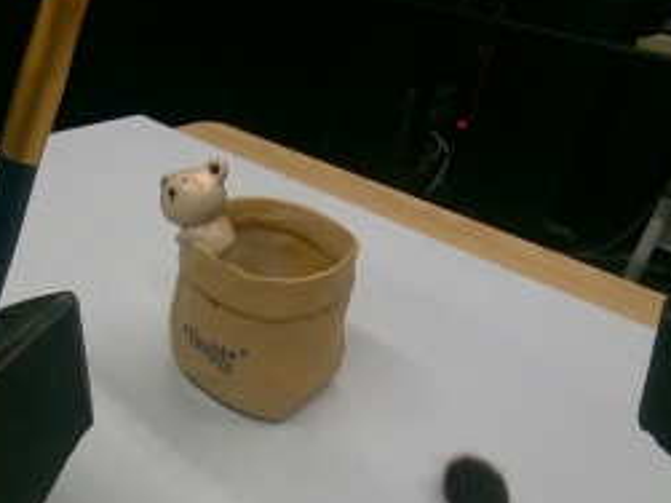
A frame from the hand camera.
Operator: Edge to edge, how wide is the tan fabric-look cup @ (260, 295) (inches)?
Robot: 2.9 inches
